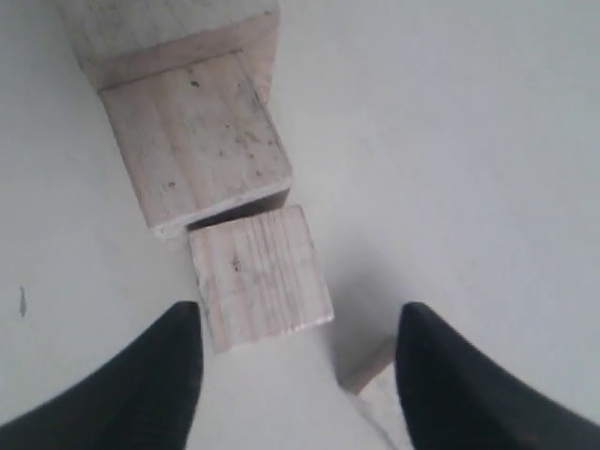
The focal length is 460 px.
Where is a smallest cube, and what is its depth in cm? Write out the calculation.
Pixel: (261, 280)
Endpoints: (242, 218), (275, 335)
Size in the image = sqrt((275 - 242)**2 + (335 - 218)**2) = 122 px
Actual size ~ 4.7 cm
Distance from the camera = focal length * actual size / size in the image = 460 * 4.7 / 122 = 17.7 cm
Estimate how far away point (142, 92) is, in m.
0.183
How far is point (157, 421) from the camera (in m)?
0.090
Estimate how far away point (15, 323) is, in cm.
21.5
